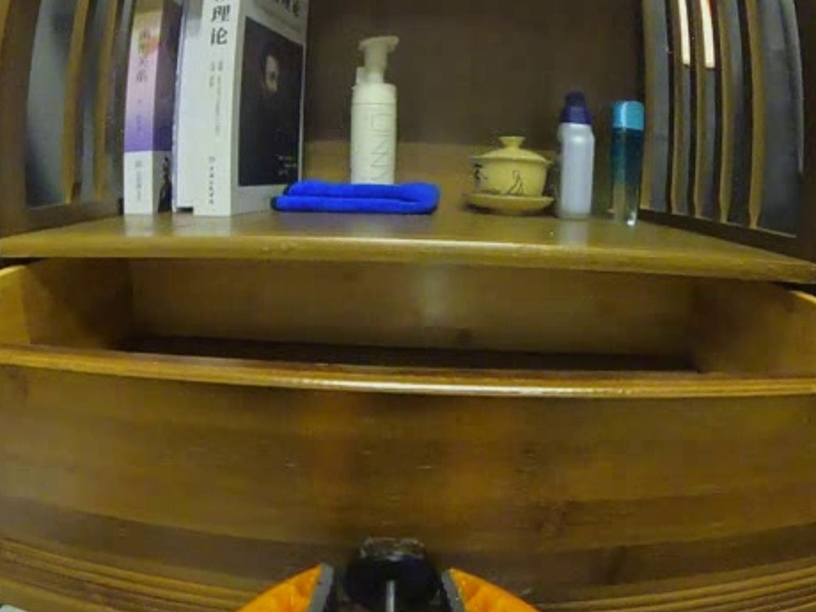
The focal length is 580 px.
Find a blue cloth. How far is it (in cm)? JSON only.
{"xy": [336, 199], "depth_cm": 48.7}
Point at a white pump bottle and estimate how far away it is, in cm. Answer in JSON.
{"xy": [375, 93], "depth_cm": 49.8}
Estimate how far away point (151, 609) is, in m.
0.169
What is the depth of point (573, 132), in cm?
48.8
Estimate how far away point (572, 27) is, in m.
0.563
